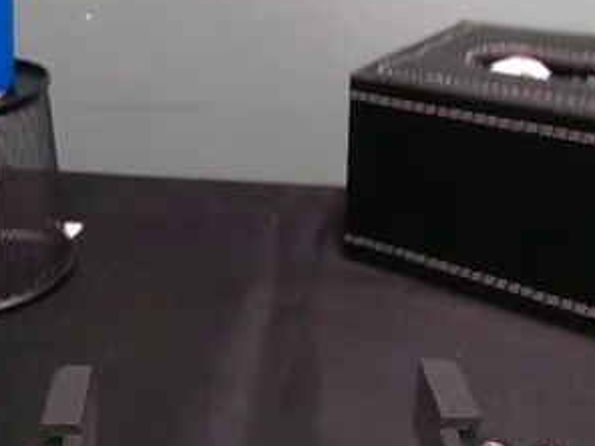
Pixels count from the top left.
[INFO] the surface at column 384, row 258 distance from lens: 39.6 centimeters
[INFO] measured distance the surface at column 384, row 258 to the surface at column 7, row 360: 18.2 centimeters
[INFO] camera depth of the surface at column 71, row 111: 78.1 centimeters
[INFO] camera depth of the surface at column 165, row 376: 31.7 centimeters
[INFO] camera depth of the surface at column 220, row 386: 31.3 centimeters
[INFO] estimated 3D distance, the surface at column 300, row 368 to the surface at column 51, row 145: 15.0 centimeters
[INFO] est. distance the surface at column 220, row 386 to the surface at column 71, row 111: 53.8 centimeters
